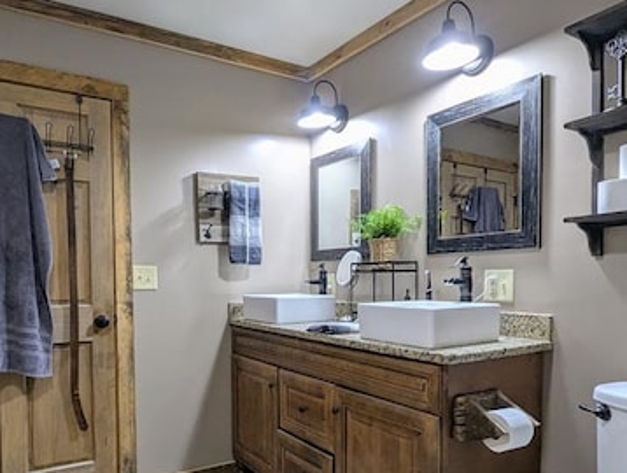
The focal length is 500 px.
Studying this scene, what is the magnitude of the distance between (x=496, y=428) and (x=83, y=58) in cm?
235

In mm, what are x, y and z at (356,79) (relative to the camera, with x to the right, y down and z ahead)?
(215, -807, 2789)

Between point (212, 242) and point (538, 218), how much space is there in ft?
5.17

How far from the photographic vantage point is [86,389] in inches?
89.4

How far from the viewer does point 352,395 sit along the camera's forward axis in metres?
1.84

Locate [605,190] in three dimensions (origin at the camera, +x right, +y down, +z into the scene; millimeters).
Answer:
(892, -131, 1641)

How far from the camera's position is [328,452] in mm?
1937

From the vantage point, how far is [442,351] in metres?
1.57

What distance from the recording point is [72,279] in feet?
7.46

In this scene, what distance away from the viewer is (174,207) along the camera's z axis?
2600mm

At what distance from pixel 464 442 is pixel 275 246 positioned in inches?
64.5

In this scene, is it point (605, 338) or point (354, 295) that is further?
point (354, 295)

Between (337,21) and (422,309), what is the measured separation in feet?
5.19

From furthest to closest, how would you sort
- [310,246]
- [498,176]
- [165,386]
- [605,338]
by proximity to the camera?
[310,246]
[165,386]
[498,176]
[605,338]

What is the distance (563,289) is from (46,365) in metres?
2.10

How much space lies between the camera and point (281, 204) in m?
2.96

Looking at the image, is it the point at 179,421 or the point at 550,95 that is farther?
the point at 179,421

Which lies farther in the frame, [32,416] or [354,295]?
[354,295]

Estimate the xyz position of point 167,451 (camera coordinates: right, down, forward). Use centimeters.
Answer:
(-77, 112, 246)

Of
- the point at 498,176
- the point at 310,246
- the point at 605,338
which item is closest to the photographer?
the point at 605,338

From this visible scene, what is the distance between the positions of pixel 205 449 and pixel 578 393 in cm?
183

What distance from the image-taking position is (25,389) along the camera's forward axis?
2.13 meters

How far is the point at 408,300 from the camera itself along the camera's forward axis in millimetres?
2353
